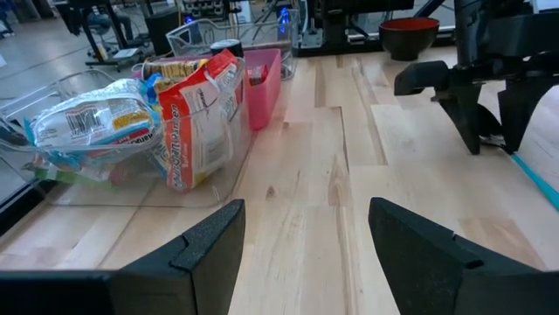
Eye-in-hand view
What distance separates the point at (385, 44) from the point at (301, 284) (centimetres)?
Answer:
Looks like 53.7 centimetres.
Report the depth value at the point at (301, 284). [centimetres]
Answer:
Depth: 21.3 centimetres.
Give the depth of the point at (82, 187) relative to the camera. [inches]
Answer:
Around 12.6 inches.
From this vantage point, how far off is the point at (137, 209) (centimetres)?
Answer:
About 30.3 centimetres.
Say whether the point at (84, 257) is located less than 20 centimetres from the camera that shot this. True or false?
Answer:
False.
